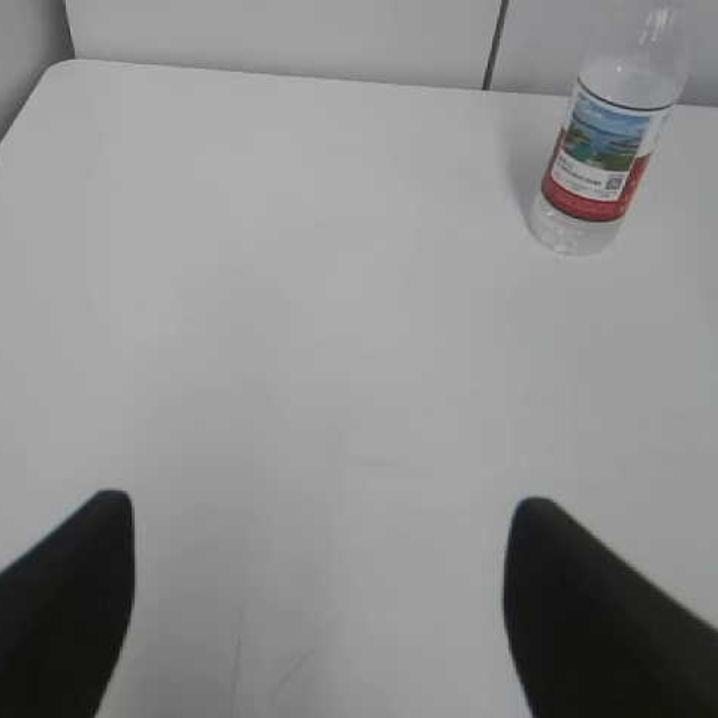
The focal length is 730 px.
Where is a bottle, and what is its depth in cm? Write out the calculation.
Position in the image: (634, 71)
Edge pixels: (570, 105), (655, 139)
Span in the image = √((655 - 570)² + (139 - 105)²) = 92 px
Physical span ≈ 5.6 cm
Distance = focal length · physical span / span in the image = 730 · 5.6 / 92 = 44.4 cm
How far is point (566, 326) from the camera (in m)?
0.484
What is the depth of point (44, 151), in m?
0.593
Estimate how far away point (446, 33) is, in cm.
69.5
